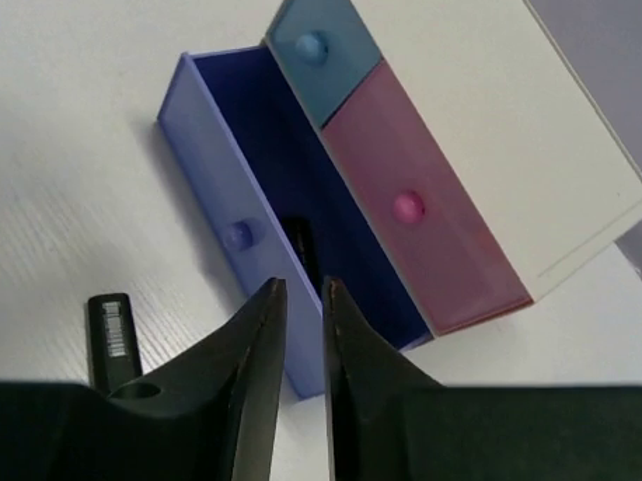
- For this photo, is pixel (320, 319) or pixel (583, 7) closer to the camera?
= pixel (320, 319)
- Let me check the distance from pixel (250, 404) to pixel (516, 292). Report lengths in mm.
= 226
- Estimate how far from the lens pixel (170, 104) is. Report lengths in mm.
= 370
- Of pixel (250, 404) and pixel (516, 292), is the latter farther from the camera? Answer yes or no.
= yes
- Say the depth of pixel (304, 202). Report lengths in mm.
= 427
- From where this photo was taken, how far away is pixel (410, 124)? Report lengths in mm.
= 297
